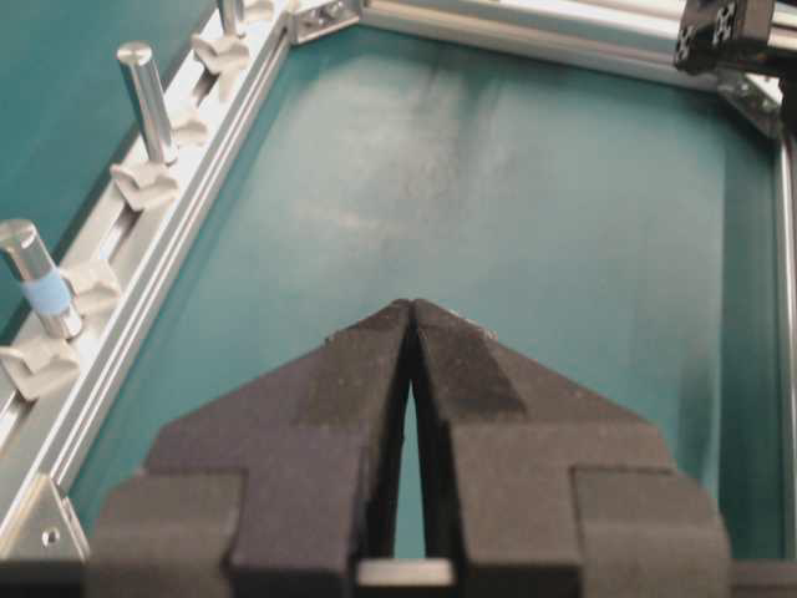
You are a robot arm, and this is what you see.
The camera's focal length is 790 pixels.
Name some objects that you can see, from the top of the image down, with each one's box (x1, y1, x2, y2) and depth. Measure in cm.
aluminum profile frame: [0, 0, 797, 559]; 25.0 cm
beige plastic clip: [192, 35, 250, 102]; 33.9 cm
silver metal cylinder: [117, 41, 177, 164]; 26.8 cm
silver metal cylinder: [0, 219, 82, 339]; 24.1 cm
beige plastic clip: [61, 260, 121, 316]; 27.2 cm
beige plastic clip: [0, 336, 80, 402]; 25.3 cm
metal corner bracket: [0, 475, 90, 582]; 23.9 cm

